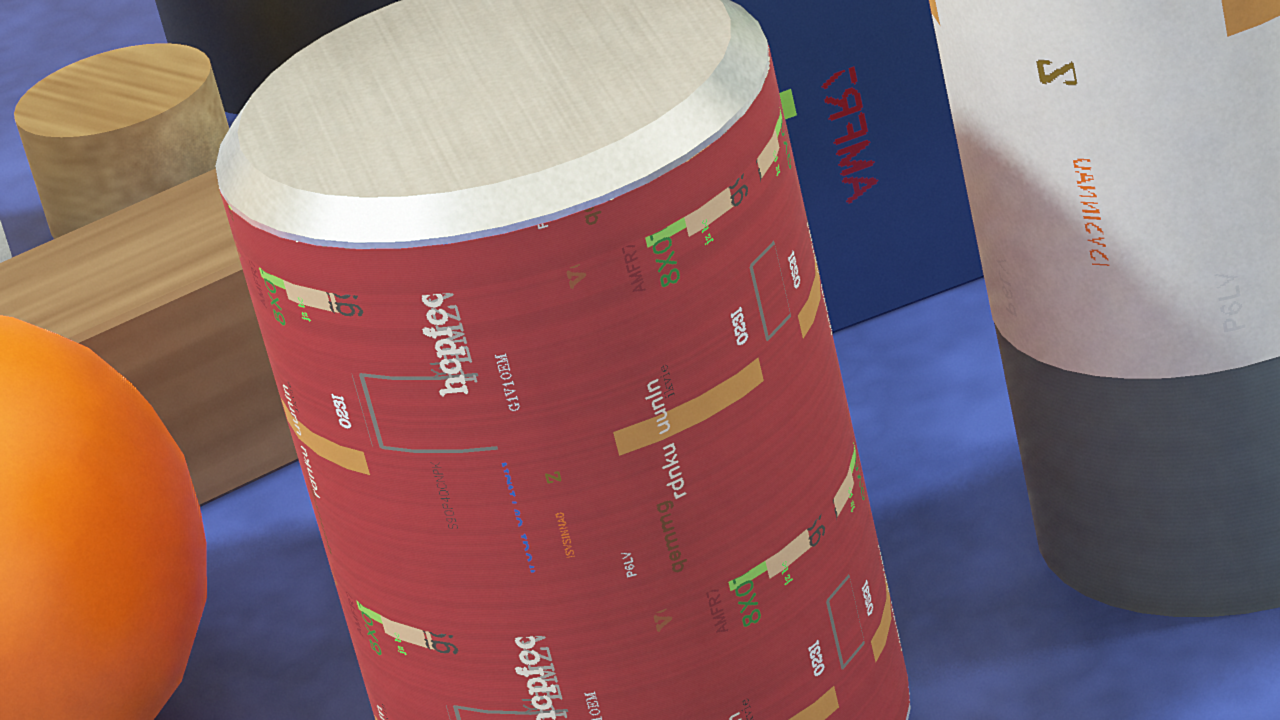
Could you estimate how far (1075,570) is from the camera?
0.608 m

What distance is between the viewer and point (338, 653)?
640mm

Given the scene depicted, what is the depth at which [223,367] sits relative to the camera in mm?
682

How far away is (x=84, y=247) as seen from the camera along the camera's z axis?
696 mm

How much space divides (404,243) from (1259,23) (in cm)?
12.2

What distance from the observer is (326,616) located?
0.650m

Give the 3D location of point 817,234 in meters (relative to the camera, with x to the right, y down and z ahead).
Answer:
(0.029, -0.021, 0.686)

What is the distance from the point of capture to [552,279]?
0.517 metres

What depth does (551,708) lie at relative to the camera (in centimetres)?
54.7

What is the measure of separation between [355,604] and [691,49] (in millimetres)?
89

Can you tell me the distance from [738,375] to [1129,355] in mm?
71

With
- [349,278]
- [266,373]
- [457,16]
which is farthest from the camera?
[266,373]

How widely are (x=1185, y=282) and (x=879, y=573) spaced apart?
58 mm

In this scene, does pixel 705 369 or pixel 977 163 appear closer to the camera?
pixel 705 369

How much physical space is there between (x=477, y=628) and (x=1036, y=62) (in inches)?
4.21

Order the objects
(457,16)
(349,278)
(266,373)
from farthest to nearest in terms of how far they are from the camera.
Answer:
(266,373)
(457,16)
(349,278)

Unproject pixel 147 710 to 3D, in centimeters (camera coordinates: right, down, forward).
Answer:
(-7.1, 5.1, 60.5)

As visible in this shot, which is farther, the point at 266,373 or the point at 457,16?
the point at 266,373

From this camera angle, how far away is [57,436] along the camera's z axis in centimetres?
58.9

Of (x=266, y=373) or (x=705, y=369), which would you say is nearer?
(x=705, y=369)

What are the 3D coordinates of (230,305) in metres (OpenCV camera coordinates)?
(-0.067, -0.009, 0.679)

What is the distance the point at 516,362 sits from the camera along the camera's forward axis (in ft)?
1.711

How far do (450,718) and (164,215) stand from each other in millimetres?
171
